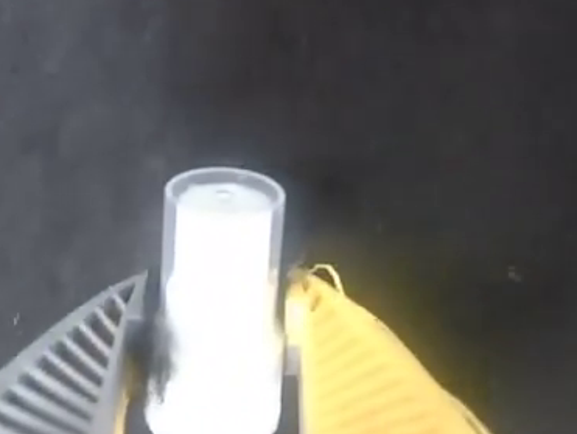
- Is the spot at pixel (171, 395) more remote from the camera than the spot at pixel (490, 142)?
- No
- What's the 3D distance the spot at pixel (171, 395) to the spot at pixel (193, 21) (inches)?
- About 2.6 inches.
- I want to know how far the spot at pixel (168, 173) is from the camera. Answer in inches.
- 5.6 inches from the camera.
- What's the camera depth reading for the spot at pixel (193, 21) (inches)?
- The camera is 5.0 inches from the spot at pixel (193, 21).
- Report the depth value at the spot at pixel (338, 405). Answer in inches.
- It's roughly 4.0 inches from the lens.
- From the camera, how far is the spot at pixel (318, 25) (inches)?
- The depth is 5.0 inches.
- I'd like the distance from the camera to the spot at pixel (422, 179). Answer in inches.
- 5.7 inches or so.
